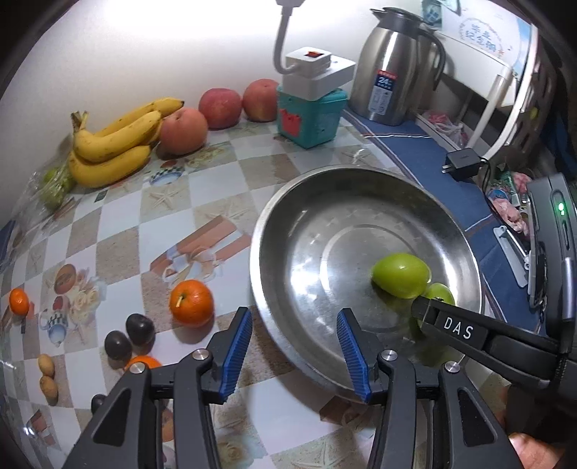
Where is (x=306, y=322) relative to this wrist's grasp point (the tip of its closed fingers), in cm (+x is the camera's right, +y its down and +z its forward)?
(1.2, 2.0, 4.1)

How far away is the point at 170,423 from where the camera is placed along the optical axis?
11.9cm

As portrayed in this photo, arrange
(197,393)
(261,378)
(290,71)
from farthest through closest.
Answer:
1. (290,71)
2. (261,378)
3. (197,393)

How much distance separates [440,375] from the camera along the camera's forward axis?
6.1 centimetres

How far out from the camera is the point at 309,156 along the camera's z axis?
28.0cm

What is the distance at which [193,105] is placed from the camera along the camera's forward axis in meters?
0.305

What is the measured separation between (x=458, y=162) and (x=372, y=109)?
198mm

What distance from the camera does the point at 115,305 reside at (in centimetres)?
16.0

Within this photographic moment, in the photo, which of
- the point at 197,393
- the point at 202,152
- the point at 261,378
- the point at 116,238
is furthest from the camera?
the point at 202,152

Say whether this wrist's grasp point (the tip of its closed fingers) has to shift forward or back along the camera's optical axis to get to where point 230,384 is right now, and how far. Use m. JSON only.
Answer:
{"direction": "back", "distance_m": 0.062}

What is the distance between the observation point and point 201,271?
0.187 metres

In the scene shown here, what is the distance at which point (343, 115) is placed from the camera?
1.194ft

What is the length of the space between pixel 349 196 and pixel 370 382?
8.10 inches

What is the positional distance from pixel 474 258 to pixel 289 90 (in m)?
0.282

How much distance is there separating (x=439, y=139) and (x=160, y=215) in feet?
1.883

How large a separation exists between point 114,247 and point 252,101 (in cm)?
29.0

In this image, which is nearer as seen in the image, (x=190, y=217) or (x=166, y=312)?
(x=166, y=312)

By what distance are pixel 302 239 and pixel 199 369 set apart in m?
0.161

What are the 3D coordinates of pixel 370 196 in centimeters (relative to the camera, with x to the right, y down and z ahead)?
(9.1, -6.7, 23.8)

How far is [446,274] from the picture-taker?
201 mm

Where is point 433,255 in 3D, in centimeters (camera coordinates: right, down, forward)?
(16.0, 0.2, 21.4)

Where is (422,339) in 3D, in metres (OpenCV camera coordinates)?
(0.121, 0.079, 0.168)

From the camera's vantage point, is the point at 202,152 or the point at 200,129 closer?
the point at 200,129

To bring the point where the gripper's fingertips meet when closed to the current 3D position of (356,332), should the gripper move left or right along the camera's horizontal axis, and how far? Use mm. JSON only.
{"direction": "right", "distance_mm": 29}

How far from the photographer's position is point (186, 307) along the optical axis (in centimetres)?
14.3

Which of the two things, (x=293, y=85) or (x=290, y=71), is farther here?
(x=293, y=85)

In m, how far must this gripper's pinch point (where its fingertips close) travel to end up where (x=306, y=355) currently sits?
0.036
